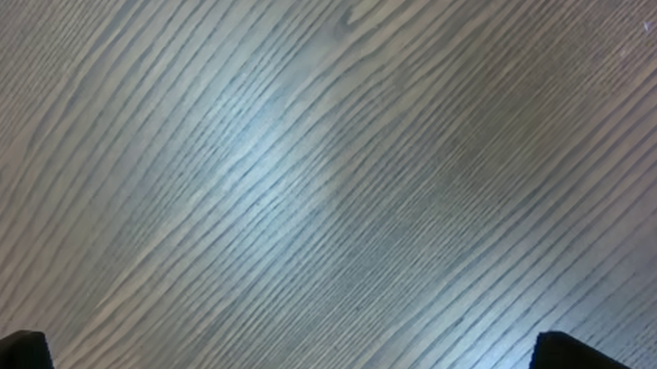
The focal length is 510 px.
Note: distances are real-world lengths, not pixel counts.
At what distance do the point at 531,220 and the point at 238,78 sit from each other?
0.704 ft

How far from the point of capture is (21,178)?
35.0 centimetres

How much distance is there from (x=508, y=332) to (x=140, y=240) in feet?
0.862

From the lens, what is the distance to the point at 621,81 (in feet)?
1.081

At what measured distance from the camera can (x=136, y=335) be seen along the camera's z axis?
364mm

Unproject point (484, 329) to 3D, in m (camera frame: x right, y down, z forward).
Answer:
(0.105, 0.098, 0.355)

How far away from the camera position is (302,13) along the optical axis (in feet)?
1.079

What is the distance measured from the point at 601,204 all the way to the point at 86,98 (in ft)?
1.158

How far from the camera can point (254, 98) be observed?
33.7cm

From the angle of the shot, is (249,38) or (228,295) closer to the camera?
(249,38)

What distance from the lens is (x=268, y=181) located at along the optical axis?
34.5 cm

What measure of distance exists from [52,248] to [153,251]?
0.079m

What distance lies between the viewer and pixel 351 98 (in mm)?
336

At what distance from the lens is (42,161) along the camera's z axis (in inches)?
13.69

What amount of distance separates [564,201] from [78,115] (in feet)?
1.096

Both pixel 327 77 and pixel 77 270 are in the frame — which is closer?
pixel 327 77

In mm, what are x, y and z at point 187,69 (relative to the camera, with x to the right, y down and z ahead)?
(-96, -79, 336)

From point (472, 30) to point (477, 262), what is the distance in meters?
0.151

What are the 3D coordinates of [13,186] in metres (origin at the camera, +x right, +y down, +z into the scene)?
(-0.232, 0.001, 0.351)

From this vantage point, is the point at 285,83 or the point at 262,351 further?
the point at 262,351

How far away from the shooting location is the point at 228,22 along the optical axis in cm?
33.1
